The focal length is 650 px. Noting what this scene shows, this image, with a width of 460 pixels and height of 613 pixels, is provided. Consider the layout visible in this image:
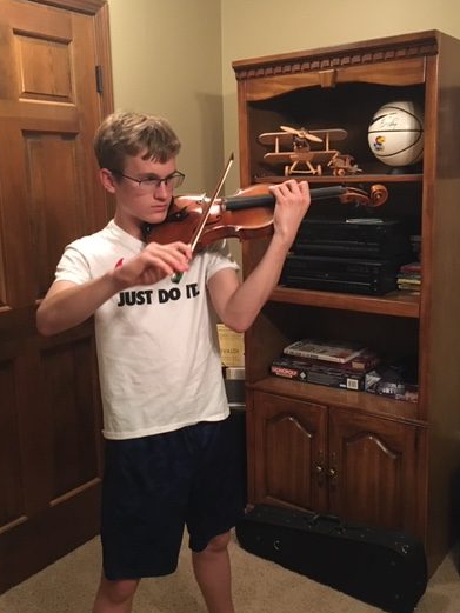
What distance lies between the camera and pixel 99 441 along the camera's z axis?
256 cm

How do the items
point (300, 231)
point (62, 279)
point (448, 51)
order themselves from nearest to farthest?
point (62, 279) → point (448, 51) → point (300, 231)

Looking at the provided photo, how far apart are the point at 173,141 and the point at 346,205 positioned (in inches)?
48.9

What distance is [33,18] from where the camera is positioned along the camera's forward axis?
2095 mm

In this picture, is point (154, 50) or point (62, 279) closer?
point (62, 279)

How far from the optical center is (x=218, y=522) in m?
1.69

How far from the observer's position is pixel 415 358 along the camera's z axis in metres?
2.50

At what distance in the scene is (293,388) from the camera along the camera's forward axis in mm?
2438

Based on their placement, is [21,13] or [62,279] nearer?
[62,279]

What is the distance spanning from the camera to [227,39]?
292 cm

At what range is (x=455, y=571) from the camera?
2.27 m

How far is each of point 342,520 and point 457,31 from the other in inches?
69.5

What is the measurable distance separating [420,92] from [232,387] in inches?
53.5

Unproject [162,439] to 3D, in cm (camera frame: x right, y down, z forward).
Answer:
(-16, 31, 155)

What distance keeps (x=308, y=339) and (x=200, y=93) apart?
120 cm

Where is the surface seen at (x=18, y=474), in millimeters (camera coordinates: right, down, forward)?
(-737, 584, 2279)

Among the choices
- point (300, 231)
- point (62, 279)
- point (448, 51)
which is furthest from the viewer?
point (300, 231)

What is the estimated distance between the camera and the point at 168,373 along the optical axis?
1542 mm

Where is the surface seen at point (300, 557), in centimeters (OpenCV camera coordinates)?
(24, 86, 225)

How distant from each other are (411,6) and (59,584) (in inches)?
96.0

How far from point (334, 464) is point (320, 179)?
1.01 meters

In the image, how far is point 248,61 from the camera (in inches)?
89.3

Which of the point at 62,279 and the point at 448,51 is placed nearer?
the point at 62,279
